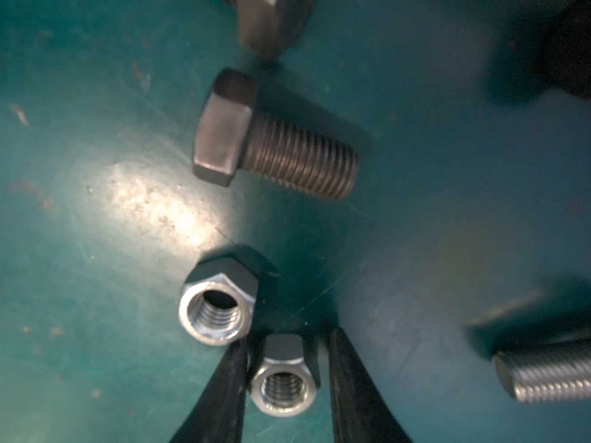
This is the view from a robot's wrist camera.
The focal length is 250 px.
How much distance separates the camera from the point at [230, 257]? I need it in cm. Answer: approx. 8.4 cm
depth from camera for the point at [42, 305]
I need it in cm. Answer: approx. 8.6 cm
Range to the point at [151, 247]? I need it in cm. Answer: approx. 8.1 cm
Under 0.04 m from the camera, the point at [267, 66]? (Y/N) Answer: N
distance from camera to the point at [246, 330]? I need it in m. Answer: approx. 0.081 m
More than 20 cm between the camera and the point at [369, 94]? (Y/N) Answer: N
